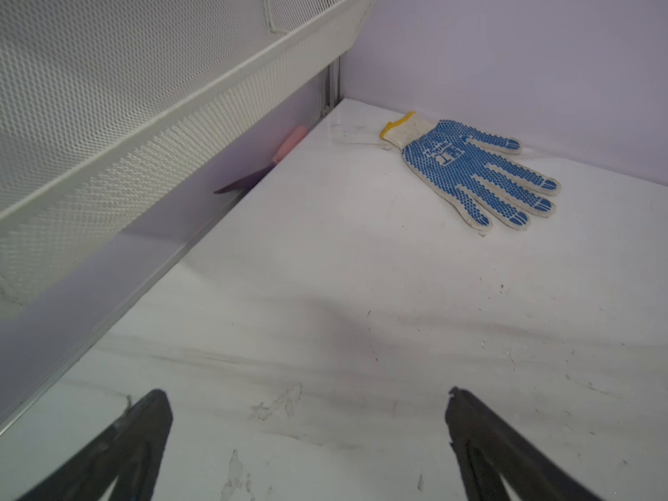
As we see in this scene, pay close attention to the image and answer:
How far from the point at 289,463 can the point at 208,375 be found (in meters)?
0.093

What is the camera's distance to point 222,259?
30.4cm

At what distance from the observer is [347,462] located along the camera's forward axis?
0.669 ft

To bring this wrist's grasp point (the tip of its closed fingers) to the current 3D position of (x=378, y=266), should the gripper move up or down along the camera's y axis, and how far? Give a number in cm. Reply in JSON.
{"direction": "up", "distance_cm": 3.3}

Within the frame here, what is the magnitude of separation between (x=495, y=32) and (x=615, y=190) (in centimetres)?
22.7

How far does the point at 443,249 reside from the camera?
30.6 cm

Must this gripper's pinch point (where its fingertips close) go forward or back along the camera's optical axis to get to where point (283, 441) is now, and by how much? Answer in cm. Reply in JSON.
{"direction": "forward", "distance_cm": 11.5}

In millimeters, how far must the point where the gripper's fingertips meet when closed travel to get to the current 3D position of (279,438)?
147

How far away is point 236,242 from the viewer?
0.317 meters

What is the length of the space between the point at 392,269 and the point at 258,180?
21.2cm

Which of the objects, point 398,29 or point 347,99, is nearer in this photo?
point 398,29

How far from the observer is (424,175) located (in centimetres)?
36.1

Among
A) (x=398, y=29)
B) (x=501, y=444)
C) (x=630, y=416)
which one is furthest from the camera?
(x=398, y=29)

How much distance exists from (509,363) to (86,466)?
0.895ft

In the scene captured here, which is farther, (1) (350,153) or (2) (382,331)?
(1) (350,153)

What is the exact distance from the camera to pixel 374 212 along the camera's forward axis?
0.337 m

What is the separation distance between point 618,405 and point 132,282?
44.7 centimetres

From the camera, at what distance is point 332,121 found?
44.9 centimetres

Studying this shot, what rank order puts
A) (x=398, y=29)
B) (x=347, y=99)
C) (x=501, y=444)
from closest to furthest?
(x=501, y=444) → (x=398, y=29) → (x=347, y=99)

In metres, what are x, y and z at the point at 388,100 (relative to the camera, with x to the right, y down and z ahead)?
(0.090, -0.237, 0.480)

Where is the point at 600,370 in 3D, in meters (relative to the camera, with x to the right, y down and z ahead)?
(0.210, 0.089, 0.239)

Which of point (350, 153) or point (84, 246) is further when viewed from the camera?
point (350, 153)

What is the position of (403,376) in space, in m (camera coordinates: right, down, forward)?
(0.056, 0.097, 0.237)

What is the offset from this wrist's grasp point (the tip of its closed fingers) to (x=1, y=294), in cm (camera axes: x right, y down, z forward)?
(-13.2, -3.2, 1.2)

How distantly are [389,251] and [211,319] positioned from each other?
19.2 cm

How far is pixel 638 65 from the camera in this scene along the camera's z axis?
322mm

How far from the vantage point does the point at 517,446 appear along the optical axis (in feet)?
0.241
